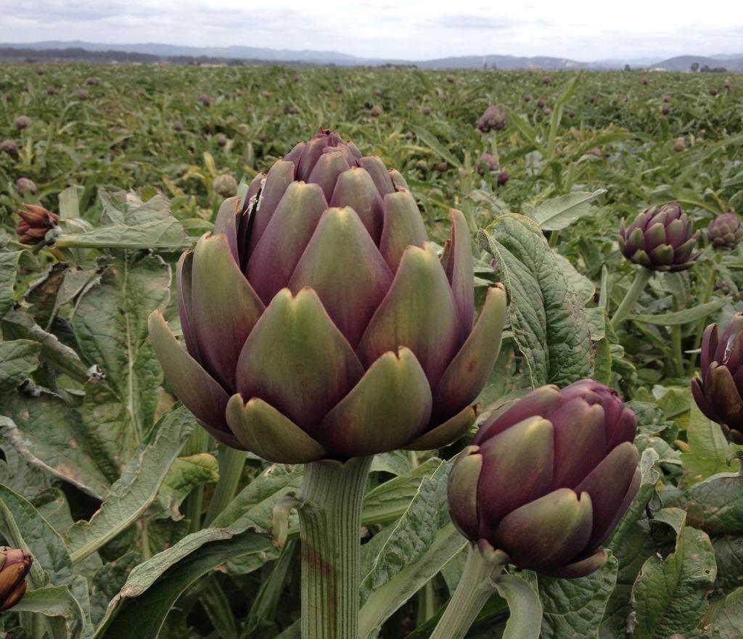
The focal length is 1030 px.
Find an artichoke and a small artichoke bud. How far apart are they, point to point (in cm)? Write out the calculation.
Artichoke: at (331, 317), depth ≈ 35.3 cm
Small artichoke bud: at (549, 478), depth ≈ 35.8 cm
Offset in the image plane ≈ 9.4 cm
Depth offset = 35.8 - 35.3 = 0.5 cm
Total distance = √(offset in the image plane² + depth offset²) = √(9.4² + 0.5²) = 9.4 cm
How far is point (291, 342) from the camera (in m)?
0.345
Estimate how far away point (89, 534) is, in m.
0.487
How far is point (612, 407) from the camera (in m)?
0.366
